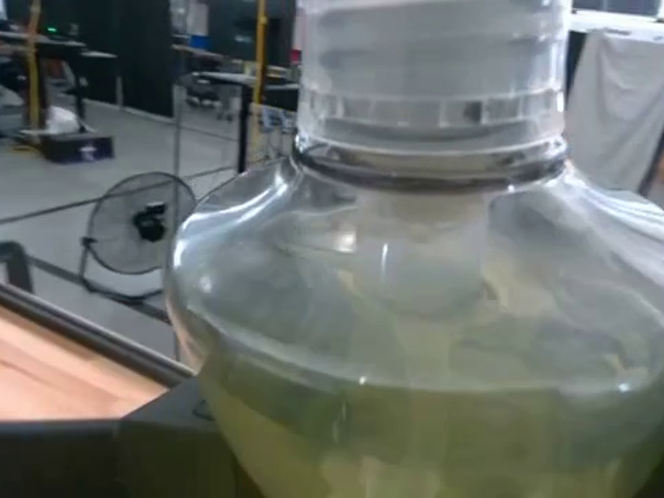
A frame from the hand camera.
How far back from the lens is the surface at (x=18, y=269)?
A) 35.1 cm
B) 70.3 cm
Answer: B) 70.3 cm
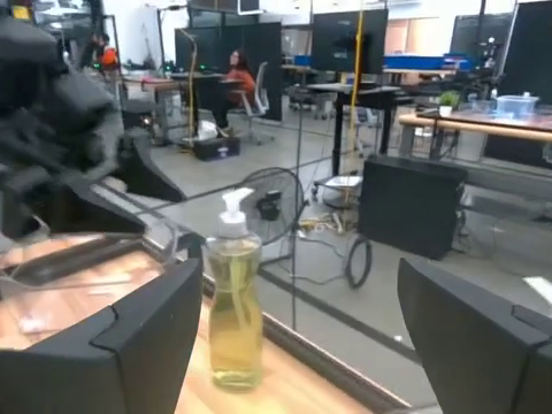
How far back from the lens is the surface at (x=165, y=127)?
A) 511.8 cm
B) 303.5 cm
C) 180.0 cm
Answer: A) 511.8 cm
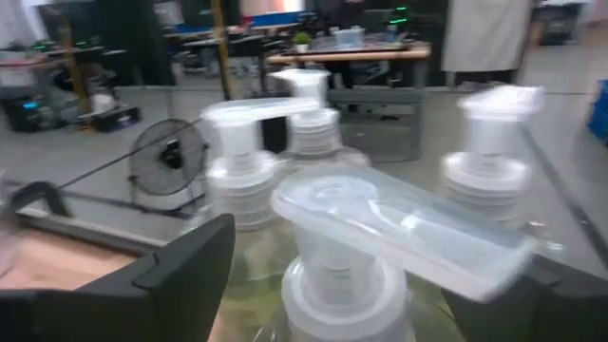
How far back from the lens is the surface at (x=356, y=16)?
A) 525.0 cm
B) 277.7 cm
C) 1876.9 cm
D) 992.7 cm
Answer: B) 277.7 cm
